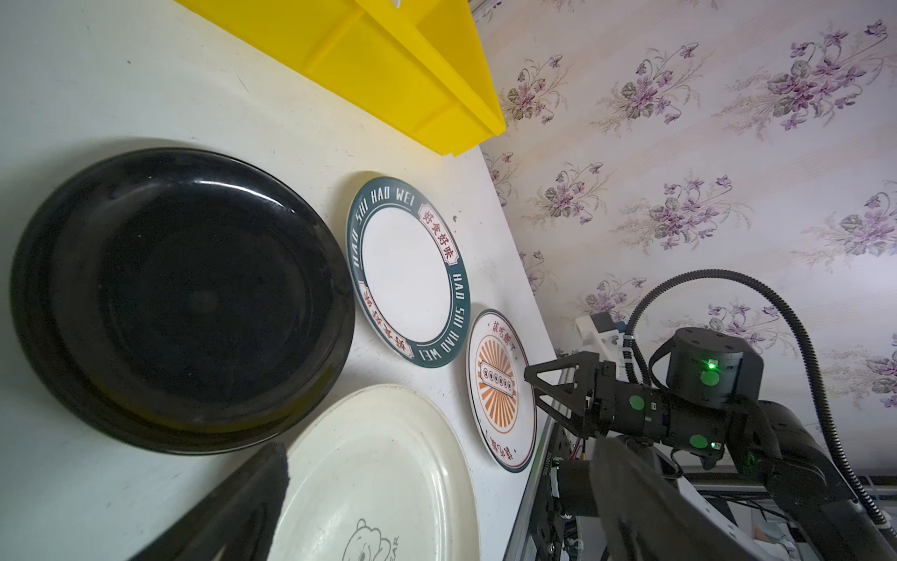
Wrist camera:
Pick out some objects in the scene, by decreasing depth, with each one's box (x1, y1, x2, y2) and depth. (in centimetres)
white plate with teal rim: [467, 309, 537, 472], 40.5 cm
white plate with teal rim: [346, 177, 470, 368], 31.6 cm
yellow plastic bin: [177, 0, 505, 155], 29.6 cm
white plate with teal rim: [269, 384, 480, 561], 22.7 cm
black plate: [11, 149, 355, 453], 15.5 cm

